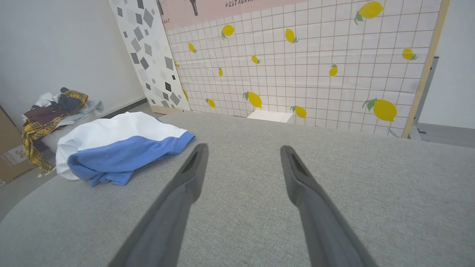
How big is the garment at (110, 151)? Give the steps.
Real size ≈ 26.8 cm
Endpoints: (56, 164), (191, 133)
Size in pixels = √((191 - 56)² + (164 - 133)²) = 139 px
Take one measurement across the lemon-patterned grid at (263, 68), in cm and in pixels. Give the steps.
Real size ≈ 124.1 cm
Endpoints: (177, 68), (422, 68)
Size in pixels = 422 - 177 = 245 px
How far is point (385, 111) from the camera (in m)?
0.71
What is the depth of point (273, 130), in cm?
39.9
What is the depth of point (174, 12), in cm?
103.1
